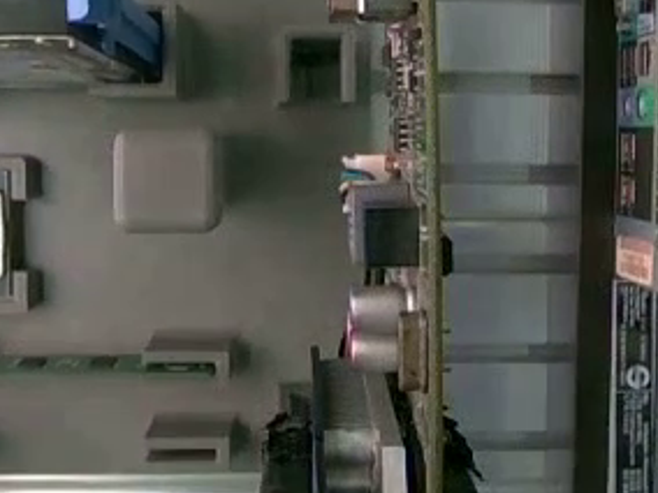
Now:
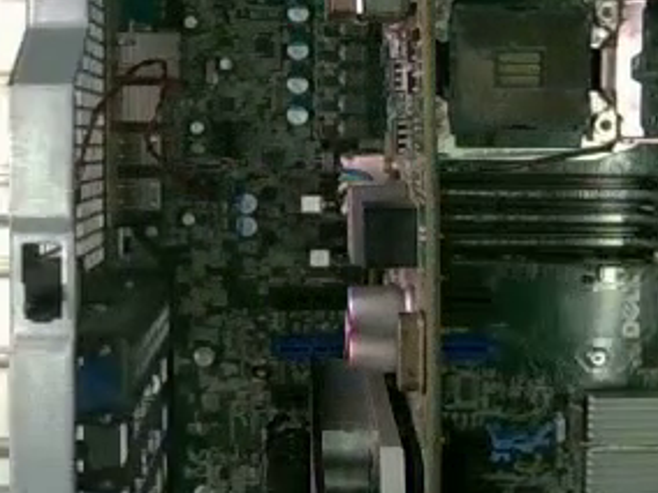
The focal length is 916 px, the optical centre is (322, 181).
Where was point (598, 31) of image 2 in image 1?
out of view
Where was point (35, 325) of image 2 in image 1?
out of view
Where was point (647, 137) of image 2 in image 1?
out of view
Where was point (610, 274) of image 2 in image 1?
out of view
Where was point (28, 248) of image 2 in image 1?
out of view
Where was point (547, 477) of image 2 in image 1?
out of view
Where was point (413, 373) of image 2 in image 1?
on the gripper
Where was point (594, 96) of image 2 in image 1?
out of view
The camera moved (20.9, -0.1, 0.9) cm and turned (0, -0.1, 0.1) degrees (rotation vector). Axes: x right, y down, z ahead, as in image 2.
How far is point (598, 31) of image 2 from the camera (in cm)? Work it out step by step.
Same point in image 1: out of view, so can't triangulate
Estimated depth ≈ 37.6 cm
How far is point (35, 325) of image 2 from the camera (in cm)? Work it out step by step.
Same point in image 1: out of view, so can't triangulate
Estimated depth ≈ 22.8 cm
